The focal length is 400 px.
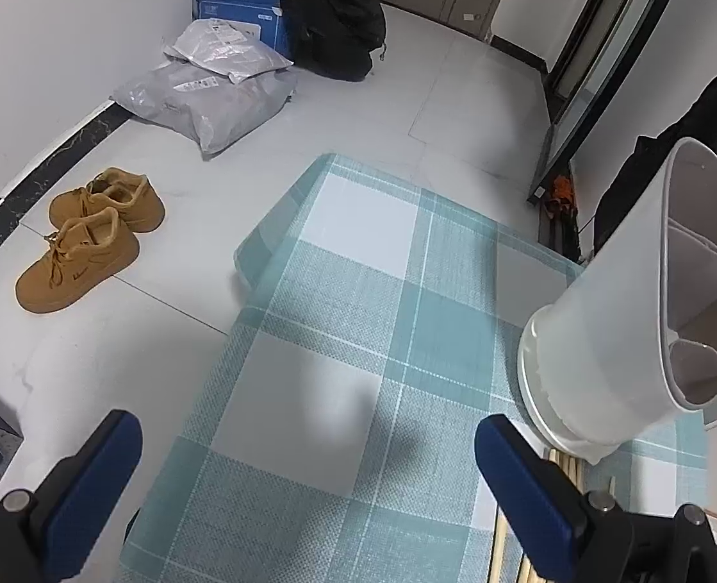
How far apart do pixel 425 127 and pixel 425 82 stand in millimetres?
347

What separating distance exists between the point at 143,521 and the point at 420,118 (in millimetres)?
1271

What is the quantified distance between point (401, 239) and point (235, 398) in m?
0.16

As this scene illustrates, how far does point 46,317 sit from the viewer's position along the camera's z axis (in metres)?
0.56

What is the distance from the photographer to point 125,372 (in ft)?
1.84

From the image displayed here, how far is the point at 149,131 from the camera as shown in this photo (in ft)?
2.85

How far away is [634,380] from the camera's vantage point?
153 mm

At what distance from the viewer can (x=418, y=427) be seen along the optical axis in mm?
209

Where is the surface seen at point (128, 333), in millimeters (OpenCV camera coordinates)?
(-393, 70, 595)

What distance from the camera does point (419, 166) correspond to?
3.383 feet

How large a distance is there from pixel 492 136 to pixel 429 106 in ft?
0.78

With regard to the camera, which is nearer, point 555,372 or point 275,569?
point 275,569

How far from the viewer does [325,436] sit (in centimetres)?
19.3

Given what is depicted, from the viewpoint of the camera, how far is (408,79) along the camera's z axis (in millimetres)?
1333

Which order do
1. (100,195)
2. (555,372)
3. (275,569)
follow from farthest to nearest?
1. (100,195)
2. (555,372)
3. (275,569)

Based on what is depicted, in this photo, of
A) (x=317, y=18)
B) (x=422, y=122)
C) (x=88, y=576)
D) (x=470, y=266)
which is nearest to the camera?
(x=470, y=266)

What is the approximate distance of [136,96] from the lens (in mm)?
801

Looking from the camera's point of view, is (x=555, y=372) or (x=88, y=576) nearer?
(x=555, y=372)

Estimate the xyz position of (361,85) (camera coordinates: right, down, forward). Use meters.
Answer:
(0.029, -0.695, 1.212)

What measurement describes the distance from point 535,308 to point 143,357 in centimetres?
58.4

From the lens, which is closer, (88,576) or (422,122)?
(88,576)

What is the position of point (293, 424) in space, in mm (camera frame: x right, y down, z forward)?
(-32, 68, 191)

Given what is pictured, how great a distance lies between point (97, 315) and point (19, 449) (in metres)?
0.29
